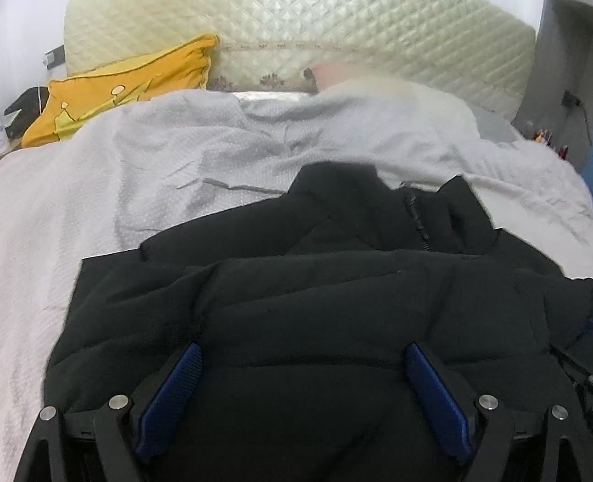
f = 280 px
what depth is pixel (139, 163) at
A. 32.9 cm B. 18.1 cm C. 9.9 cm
A
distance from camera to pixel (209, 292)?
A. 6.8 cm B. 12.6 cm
B
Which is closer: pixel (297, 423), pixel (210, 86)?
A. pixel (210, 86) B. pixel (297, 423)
B
